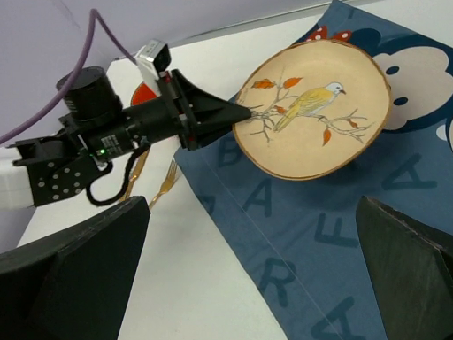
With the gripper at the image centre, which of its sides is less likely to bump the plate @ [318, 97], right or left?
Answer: left
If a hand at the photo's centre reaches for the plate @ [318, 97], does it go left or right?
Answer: right
